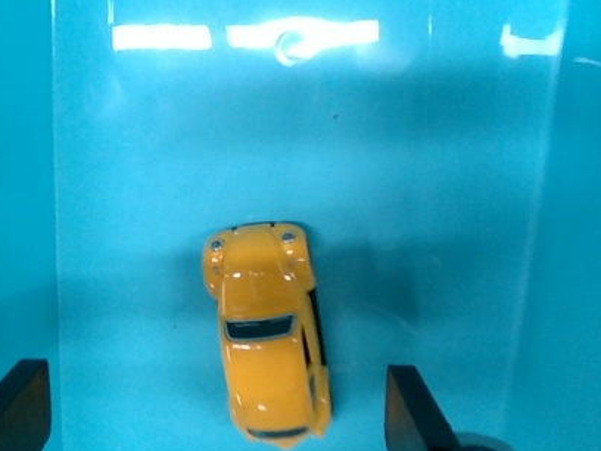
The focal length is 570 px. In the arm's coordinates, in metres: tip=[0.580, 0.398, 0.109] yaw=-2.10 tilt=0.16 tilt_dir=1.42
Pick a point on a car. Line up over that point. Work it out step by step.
Car: at (267, 333)
Where the gripper would land: (258, 301)
Error right in the image ≈ 0.004 m
Error up in the image ≈ -0.013 m
Image right, in the arm's axes = (cos(yaw), sin(yaw)) = (cos(-2.10), sin(-2.10)) = (-0.505, -0.863)
Image up, in the arm's axes = (-sin(yaw), cos(yaw)) = (0.863, -0.505)
Move = error right · image right + error up · image up = 0.004 · (-0.505, -0.863) + (-0.013) · (0.863, -0.505) = (-0.013, 0.003) m
New position = tip + move = (0.580, 0.398) + (-0.013, 0.003) = (0.567, 0.401) m
Distance to move = √((-0.013)² + 0.003²) = 0.013 m
Lined up to begin with (within 0.02 m)? 0.013 < 0.02, so yes
